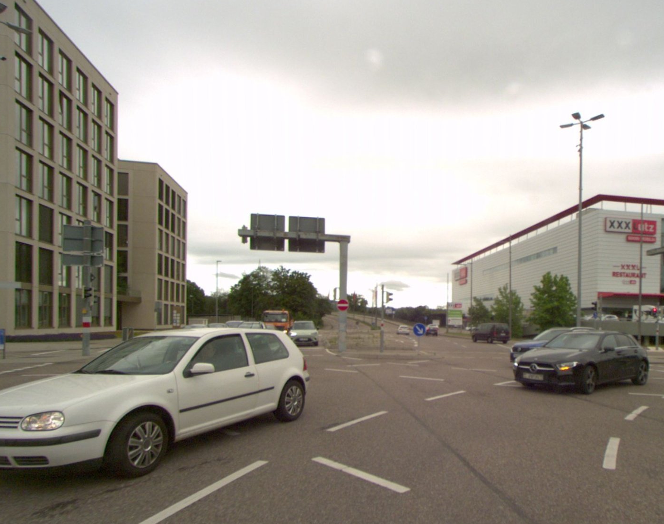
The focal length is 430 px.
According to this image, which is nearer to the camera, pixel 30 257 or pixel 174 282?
pixel 30 257

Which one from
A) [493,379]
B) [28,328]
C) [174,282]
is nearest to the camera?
[493,379]

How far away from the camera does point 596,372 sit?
869cm

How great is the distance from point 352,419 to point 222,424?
251 centimetres

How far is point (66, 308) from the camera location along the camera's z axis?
44.7 metres

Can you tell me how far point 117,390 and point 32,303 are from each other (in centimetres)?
4018

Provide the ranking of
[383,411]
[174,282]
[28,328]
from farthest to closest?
[174,282] > [28,328] > [383,411]

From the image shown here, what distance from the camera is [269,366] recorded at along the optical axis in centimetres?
652

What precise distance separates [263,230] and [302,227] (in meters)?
1.86

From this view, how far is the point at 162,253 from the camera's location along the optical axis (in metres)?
68.1

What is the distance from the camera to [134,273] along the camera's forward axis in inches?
2587

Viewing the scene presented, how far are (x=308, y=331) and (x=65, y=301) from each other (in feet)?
91.5

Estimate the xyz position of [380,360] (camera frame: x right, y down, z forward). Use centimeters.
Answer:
(214, 421, 1800)

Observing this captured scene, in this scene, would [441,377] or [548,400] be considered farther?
[441,377]

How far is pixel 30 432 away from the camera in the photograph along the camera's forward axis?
4099 millimetres

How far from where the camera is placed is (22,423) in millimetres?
4309

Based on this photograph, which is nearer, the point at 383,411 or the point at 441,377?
the point at 383,411

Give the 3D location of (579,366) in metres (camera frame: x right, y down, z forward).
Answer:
(5.60, 2.31, 8.65)

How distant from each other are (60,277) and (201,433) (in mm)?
43423

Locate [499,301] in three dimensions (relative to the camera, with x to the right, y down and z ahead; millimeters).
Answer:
(24235, 5499, 58351)

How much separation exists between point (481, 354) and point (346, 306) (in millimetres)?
8092

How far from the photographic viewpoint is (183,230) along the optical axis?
77.8 m

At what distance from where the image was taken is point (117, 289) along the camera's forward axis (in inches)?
2108
